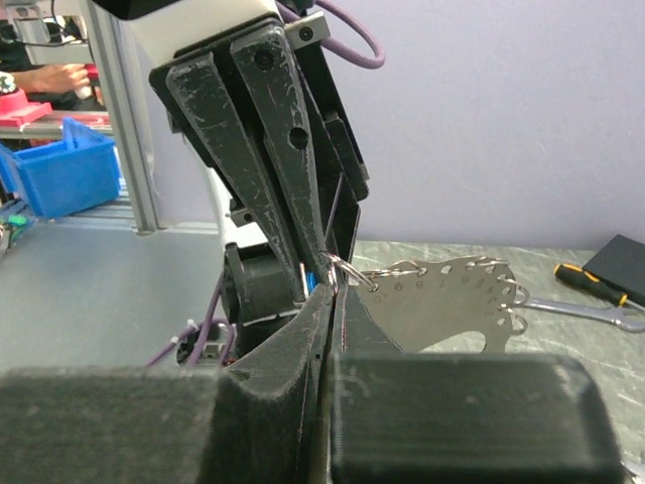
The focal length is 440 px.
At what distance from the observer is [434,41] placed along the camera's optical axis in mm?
599

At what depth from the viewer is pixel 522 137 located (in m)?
0.661

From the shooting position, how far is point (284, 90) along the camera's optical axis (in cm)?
17.6

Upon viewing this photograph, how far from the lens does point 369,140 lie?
681 mm

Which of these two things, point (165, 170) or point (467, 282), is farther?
point (165, 170)

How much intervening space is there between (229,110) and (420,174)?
56.4 cm

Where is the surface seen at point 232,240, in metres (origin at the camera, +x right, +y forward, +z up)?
(-0.091, 0.457, 0.002)

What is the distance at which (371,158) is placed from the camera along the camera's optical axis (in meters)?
0.697

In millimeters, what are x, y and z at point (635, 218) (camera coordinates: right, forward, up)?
(548, 720, 42)

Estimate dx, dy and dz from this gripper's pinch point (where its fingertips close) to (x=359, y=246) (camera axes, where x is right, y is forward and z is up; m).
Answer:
(0.057, 0.588, 0.010)

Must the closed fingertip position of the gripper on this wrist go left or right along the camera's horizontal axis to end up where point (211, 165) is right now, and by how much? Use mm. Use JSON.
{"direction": "left", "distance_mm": 58}

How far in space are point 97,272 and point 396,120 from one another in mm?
498

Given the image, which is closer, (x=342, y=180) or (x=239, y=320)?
(x=342, y=180)

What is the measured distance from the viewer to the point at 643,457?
1.335 ft

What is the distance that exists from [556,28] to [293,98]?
0.574 m

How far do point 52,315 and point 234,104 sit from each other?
531 millimetres

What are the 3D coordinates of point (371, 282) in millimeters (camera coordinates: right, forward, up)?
(17, 150, -14)

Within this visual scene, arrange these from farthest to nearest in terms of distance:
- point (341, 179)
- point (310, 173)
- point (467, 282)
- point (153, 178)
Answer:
point (153, 178) > point (341, 179) > point (310, 173) > point (467, 282)

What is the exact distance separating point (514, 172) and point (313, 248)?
614 millimetres

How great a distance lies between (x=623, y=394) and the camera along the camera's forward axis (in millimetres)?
473

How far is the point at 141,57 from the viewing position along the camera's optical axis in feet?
2.148

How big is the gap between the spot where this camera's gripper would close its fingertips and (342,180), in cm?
8.6

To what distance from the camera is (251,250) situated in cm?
44.7

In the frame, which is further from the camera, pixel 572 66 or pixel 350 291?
pixel 572 66

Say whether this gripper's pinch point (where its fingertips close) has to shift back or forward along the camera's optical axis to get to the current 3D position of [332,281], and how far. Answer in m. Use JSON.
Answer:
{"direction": "forward", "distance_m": 0.031}

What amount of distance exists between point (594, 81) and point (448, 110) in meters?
0.215

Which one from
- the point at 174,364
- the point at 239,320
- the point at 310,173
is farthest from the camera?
the point at 174,364
